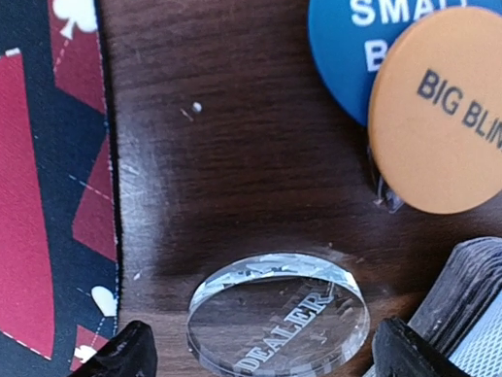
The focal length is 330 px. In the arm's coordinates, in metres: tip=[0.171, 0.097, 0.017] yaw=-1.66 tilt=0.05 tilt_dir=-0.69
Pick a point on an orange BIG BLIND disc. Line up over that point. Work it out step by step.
Orange BIG BLIND disc: pixel (454, 102)
Where the gripper would land: (265, 340)
Offset right in the picture ≈ 0.042 m
Offset up in the picture ≈ 0.073 m
Picture right, in the arm's axes = (cos(yaw), sin(yaw)) = (cos(-1.66), sin(-1.66)) = (-0.089, -0.996)
Picture up, in the arm's axes = (-sin(yaw), cos(yaw)) = (0.996, -0.089)
Move = offset right × picture right + offset up × picture up = 0.042 × (-0.089, -0.996) + 0.073 × (0.996, -0.089) = (0.069, -0.048) m
New position = tip + move = (0.171, 0.097) + (0.069, -0.048) = (0.240, 0.049) m
Length of the move = √(0.069² + (-0.048)²) = 0.084 m
Lined up to begin with (within 0.02 m)? 0.084 ≥ 0.02, so no
